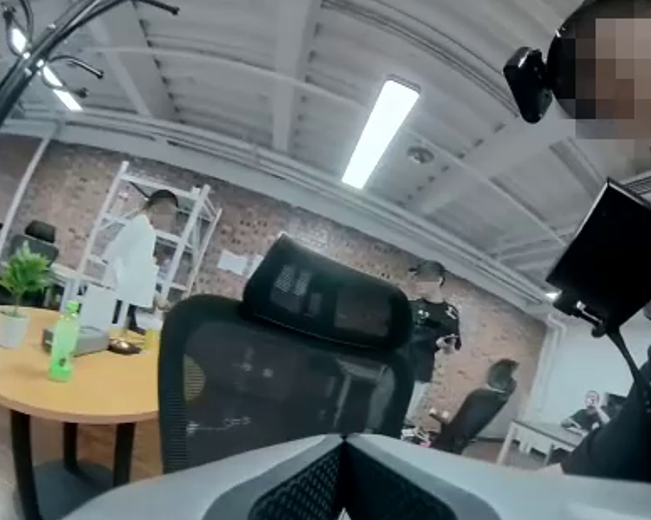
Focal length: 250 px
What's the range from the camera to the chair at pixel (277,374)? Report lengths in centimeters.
37.5 cm
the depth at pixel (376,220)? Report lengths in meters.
3.078 m
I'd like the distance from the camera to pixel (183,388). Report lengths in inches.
11.4 in
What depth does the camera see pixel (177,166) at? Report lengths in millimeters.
2861 mm
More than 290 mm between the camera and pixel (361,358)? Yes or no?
yes
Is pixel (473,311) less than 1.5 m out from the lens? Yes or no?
no
